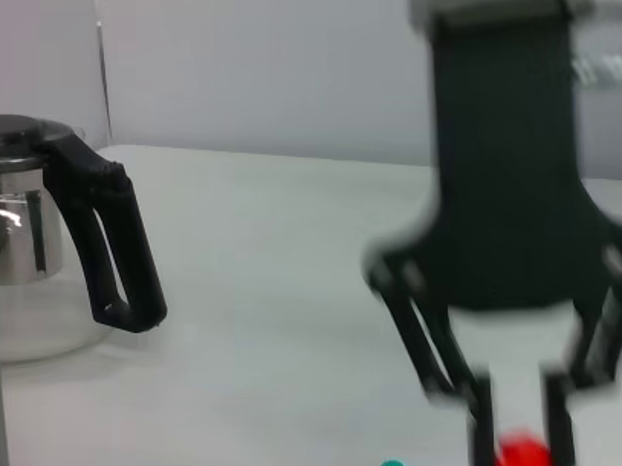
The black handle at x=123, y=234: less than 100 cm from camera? yes
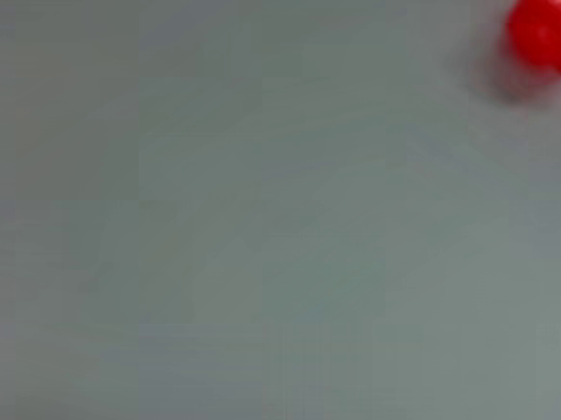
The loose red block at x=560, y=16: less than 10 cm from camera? no
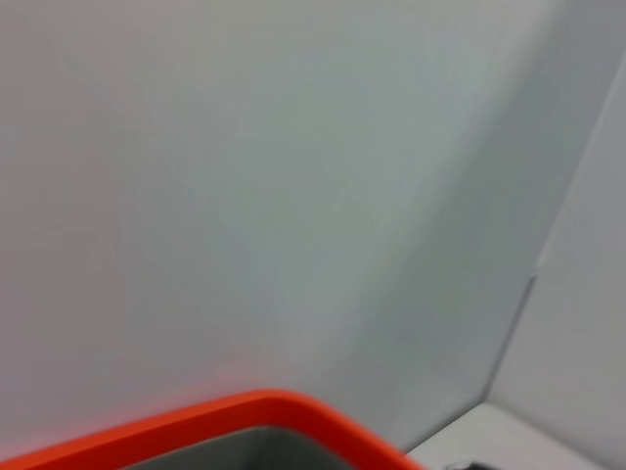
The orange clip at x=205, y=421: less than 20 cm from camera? no
